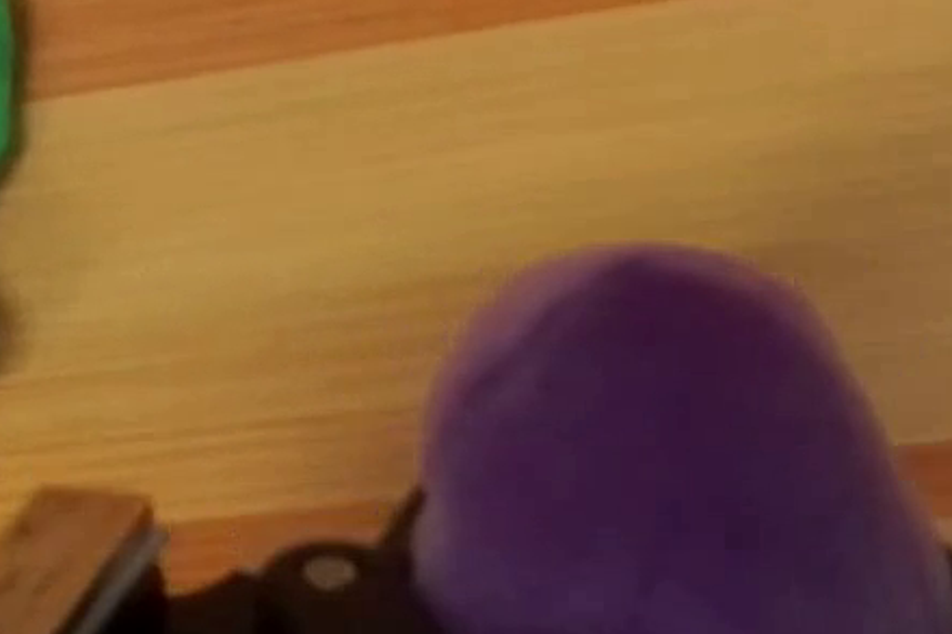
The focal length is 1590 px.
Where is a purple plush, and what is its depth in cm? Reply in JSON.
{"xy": [680, 559], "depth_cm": 12.2}
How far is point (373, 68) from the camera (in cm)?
19.7
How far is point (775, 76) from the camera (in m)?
0.19
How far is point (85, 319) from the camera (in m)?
0.21
